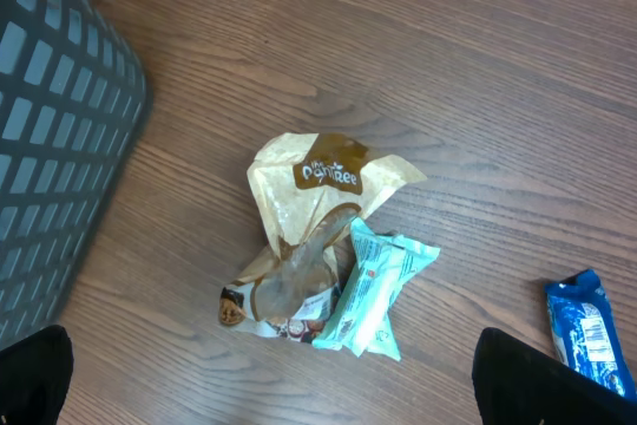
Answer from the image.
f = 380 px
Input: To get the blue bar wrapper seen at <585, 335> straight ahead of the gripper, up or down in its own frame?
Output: You'd move down.
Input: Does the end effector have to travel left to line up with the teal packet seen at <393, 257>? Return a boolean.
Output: false
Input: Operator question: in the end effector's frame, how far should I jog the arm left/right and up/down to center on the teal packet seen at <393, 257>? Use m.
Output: Move the gripper 0.109 m right and 0.108 m down.
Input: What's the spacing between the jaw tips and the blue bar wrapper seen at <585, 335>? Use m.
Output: I'd put it at 0.359 m.
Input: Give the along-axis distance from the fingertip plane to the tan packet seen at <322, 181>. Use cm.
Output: Approx. 22.3 cm.
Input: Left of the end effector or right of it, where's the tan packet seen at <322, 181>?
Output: Right, no doubt.
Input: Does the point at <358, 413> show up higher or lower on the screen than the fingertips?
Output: In the camera image, the point at <358, 413> appears lower than the fingertips.
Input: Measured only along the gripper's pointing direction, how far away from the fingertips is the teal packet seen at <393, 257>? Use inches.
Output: 8.4 in forward.
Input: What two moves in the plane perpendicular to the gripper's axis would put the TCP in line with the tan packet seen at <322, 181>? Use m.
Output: The sideways and vertical offset from the gripper's axis to the tan packet seen at <322, 181> is 0.044 m right and 0.041 m down.
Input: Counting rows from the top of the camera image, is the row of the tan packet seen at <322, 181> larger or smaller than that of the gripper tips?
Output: The row number is smaller for the tan packet seen at <322, 181>.
